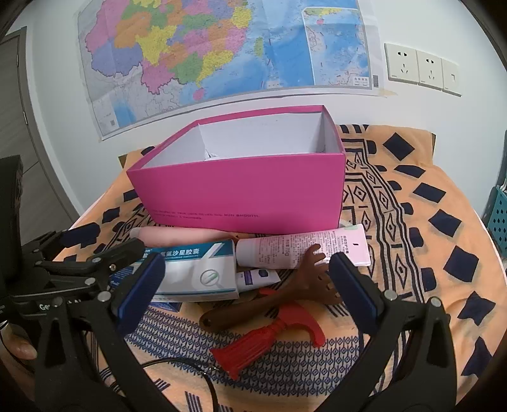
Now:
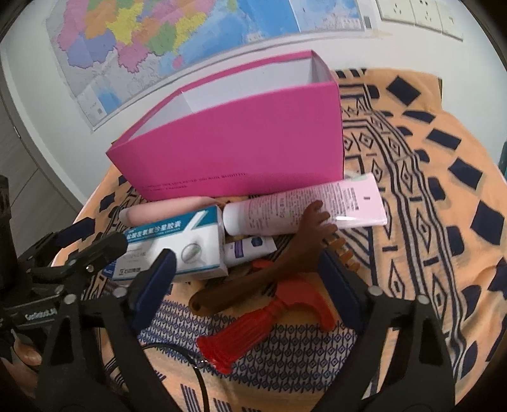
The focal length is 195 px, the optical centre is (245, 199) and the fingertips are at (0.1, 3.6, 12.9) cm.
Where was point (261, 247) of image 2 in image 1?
[267, 278]
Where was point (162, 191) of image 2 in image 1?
[176, 218]
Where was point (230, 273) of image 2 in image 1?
[240, 297]
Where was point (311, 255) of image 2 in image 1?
[308, 287]
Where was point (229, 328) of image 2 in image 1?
[236, 343]
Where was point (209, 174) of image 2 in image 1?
[224, 211]
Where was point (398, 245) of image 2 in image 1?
[378, 283]
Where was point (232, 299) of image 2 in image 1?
[241, 318]
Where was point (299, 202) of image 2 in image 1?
[302, 245]
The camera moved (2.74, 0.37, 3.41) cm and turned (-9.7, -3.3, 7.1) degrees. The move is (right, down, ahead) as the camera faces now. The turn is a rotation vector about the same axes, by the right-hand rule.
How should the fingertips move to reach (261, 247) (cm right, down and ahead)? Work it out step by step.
Same point in image 1: (267, 278)
Lens distortion: too large to triangulate
Depth ≈ 16.1 cm
Right of the camera = (x - centre x) · depth / focal length = (261 - 245) · 16.1 / 195 = 1.3 cm
Down from the camera = (y - centre y) · depth / focal length = (247 - 199) · 16.1 / 195 = 4.0 cm
Offset = (right, down, depth) - fingertips = (1.3, 4.0, 16.1) - (0.1, 3.6, 12.9) = (1.2, 0.4, 3.2) cm
Between the fingers? no
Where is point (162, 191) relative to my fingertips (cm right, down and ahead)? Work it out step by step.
Same point in image 1: (176, 218)
Lens distortion: small
Corrected for the turn = (176, 218) rotated by (9.7, 3.3, -7.1) degrees = (190, 192)
Shift in x = 190 - 162 = 28 px
Pixels from centre = 190 - 245 = -55 px
Depth = (focal length · move right - pixels from centre · move ahead) / shift = (195 · 2.74 - (-55) · 3.41) / 28 = (534.3 - (-187.55)) / 28 = 721.85 / 28 = 25.8 cm
Right of the camera ≈ -11.8 cm
Down from the camera ≈ -1.1 cm
Offset = (right, down, depth) - fingertips = (-11.8, -1.1, 25.8) - (0.1, 3.6, 12.9) = (-11.9, -4.7, 12.9) cm
Between the fingers? no
